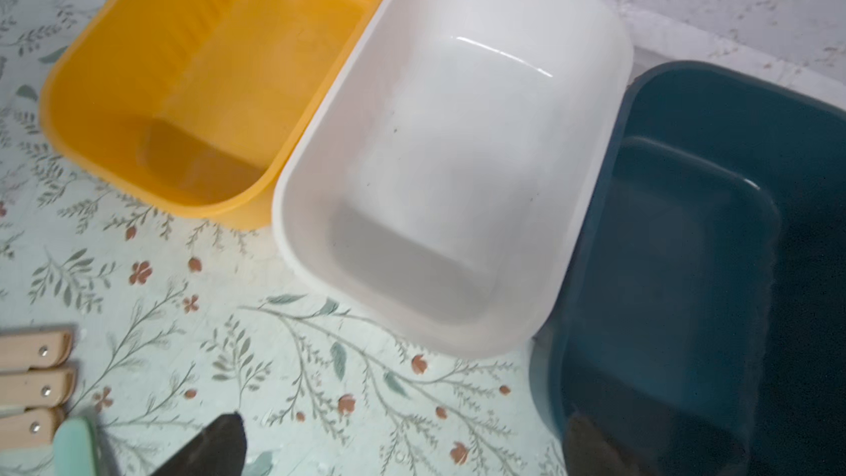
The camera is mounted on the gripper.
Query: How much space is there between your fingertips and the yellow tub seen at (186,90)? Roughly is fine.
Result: 12 inches
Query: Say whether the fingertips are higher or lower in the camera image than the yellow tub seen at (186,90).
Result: lower
